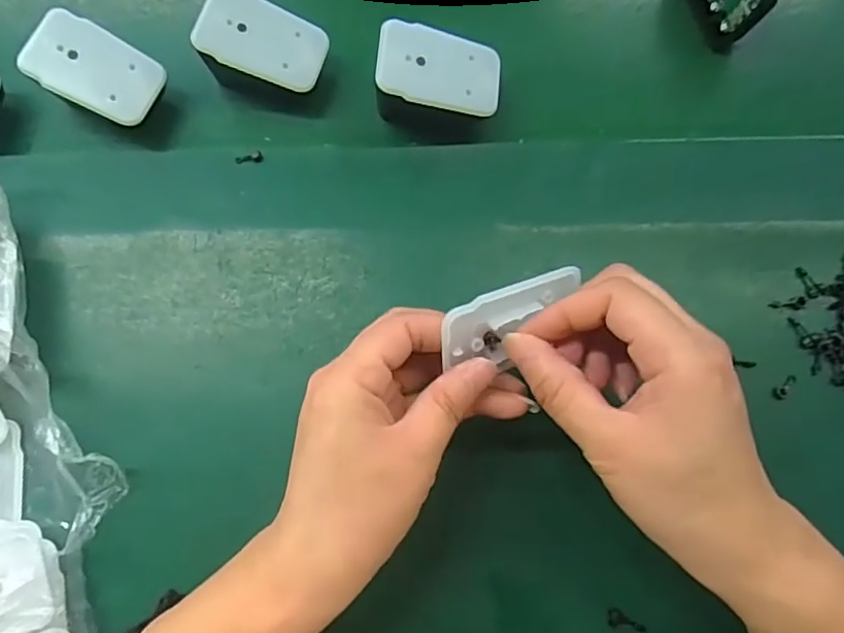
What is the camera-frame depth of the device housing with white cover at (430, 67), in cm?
31.5
